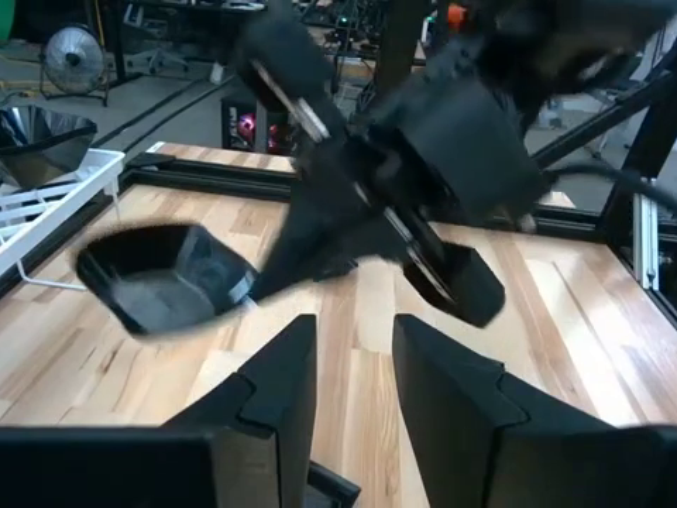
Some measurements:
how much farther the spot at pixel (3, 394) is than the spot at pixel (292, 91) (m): 0.153
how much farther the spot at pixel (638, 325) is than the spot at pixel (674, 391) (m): 0.085
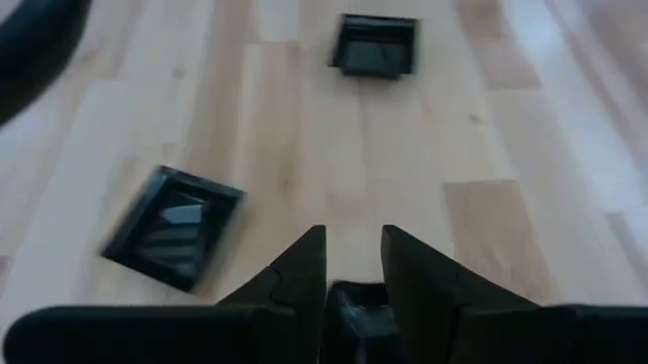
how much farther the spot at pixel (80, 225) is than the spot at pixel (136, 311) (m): 0.172
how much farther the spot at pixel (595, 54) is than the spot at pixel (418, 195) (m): 0.046
